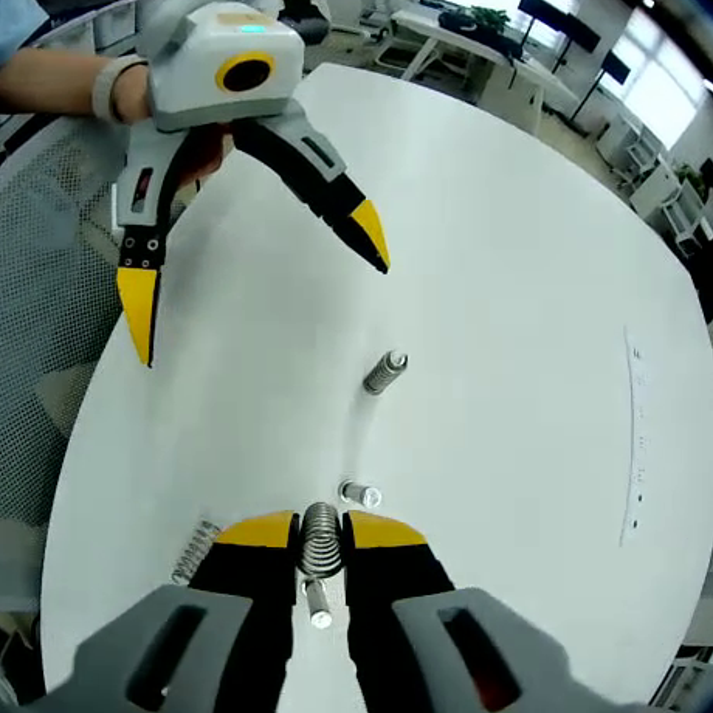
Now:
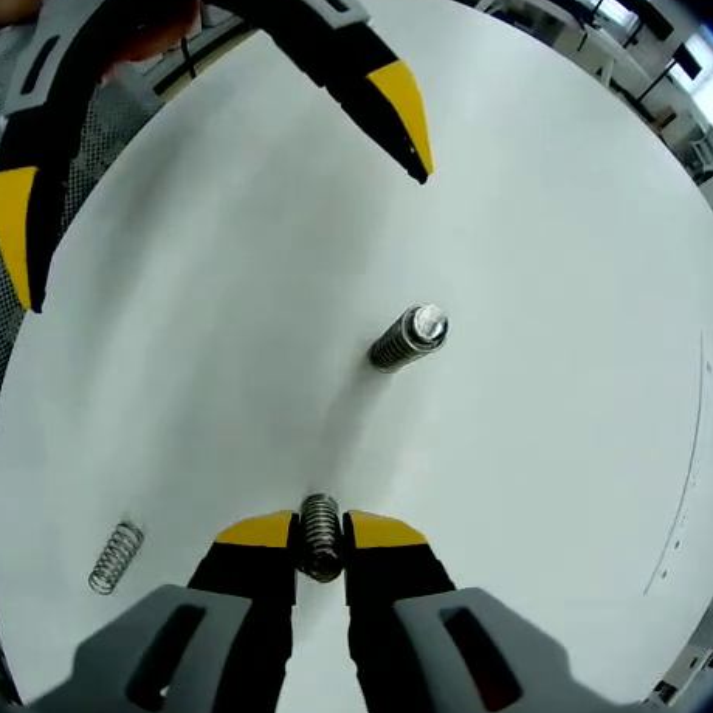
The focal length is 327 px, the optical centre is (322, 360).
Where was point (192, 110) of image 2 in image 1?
[211, 211]
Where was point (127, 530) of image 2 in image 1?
[205, 529]
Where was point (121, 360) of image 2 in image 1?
[191, 404]
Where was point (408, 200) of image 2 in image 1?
[375, 281]
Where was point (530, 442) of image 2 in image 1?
[478, 429]
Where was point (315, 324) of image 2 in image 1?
[326, 370]
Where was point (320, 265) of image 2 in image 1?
[324, 332]
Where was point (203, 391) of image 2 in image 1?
[258, 419]
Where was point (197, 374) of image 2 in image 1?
[252, 408]
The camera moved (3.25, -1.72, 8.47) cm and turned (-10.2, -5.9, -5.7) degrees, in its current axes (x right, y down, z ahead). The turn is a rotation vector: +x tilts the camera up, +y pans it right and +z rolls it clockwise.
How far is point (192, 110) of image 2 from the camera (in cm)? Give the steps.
Match in image 1: (211, 211)
Lens distortion: too large to triangulate
Depth by eye ≈ 17.4 cm
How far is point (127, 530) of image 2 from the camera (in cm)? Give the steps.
Match in image 1: (205, 529)
Lens distortion: too large to triangulate
Depth by eye ≈ 13.0 cm
